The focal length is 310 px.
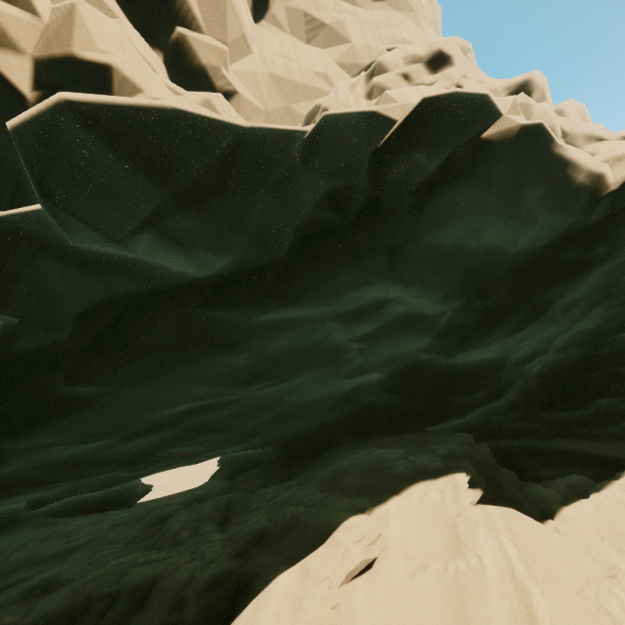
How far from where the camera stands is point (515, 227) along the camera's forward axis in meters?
6.32

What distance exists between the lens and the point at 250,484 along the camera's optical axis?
447 inches

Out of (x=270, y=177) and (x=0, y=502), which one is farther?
(x=0, y=502)

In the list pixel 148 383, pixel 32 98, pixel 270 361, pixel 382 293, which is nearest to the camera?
pixel 148 383

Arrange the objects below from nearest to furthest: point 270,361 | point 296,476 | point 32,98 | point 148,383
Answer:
point 148,383
point 270,361
point 32,98
point 296,476

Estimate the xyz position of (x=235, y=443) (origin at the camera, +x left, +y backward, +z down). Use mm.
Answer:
(2401, -9789, 4114)

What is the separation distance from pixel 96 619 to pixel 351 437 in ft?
30.5

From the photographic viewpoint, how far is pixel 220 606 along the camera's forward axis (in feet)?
15.8

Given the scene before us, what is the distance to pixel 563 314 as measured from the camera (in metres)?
8.80

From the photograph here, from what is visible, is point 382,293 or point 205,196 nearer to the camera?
point 205,196

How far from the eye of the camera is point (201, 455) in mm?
9727

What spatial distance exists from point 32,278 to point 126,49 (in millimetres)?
8799

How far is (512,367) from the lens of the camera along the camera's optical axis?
36.5 feet

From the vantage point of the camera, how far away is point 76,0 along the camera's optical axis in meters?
7.83

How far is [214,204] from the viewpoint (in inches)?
142

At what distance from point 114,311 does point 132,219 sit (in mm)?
1511

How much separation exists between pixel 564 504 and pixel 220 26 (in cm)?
1967

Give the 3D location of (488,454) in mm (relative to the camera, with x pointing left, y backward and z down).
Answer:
(-4649, -8242, 3748)

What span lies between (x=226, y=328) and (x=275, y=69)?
613 inches

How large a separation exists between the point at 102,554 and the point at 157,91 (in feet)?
38.7

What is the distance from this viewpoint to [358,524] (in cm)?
509

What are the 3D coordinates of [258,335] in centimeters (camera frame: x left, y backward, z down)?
(93, -536, 39)
